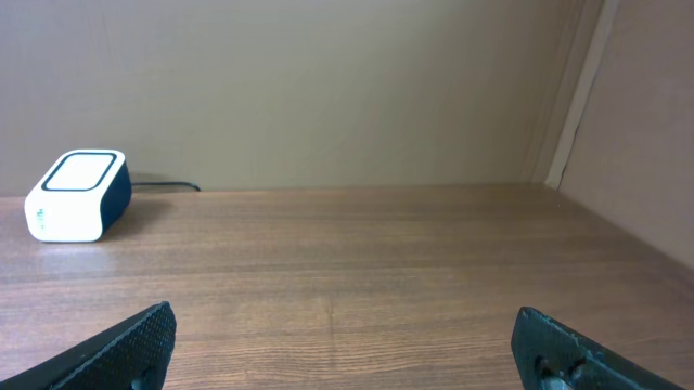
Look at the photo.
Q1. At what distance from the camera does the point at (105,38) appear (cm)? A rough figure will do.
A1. Looking through the camera, the point at (105,38) is about 50 centimeters away.

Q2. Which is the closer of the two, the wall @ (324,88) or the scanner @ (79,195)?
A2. Looking at the wall @ (324,88) and the scanner @ (79,195), the camera sits closer to the scanner.

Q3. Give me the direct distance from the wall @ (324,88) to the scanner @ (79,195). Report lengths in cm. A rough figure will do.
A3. The distance from the wall @ (324,88) to the scanner @ (79,195) is 38 centimeters.

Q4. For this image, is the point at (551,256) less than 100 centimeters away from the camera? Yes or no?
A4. yes

